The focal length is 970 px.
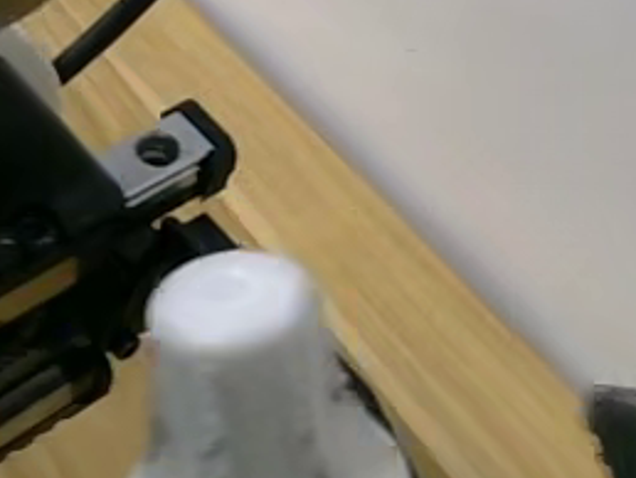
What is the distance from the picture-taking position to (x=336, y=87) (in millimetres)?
408

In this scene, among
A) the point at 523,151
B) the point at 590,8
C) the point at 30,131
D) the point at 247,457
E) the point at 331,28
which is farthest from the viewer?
the point at 331,28

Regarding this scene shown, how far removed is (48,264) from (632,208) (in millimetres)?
204

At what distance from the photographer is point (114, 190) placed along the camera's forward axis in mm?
124

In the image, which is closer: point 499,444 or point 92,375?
point 92,375

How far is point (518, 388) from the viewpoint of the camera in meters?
0.338

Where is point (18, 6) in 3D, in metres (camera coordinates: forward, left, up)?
(0.103, 0.032, 0.025)

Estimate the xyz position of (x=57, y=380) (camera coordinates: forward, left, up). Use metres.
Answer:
(0.138, 0.038, -0.021)

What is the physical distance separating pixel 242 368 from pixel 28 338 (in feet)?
0.215

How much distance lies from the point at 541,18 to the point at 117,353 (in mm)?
184

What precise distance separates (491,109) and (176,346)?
0.258 m

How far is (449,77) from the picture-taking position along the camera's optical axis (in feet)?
1.097

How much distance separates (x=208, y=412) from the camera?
78 millimetres

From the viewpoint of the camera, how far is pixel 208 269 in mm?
81

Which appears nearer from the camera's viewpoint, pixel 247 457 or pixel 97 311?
pixel 247 457

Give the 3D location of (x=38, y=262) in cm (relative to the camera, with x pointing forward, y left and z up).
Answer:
(11.6, 3.4, -0.3)

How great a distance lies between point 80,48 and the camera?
19.4 centimetres

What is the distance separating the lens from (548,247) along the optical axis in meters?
0.324

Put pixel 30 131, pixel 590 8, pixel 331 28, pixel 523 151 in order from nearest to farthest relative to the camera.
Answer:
pixel 30 131 → pixel 590 8 → pixel 523 151 → pixel 331 28

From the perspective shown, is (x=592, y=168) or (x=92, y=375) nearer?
(x=92, y=375)

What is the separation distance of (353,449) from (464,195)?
277 mm

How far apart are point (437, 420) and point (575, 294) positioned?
60mm

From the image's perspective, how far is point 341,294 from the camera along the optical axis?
1.201ft
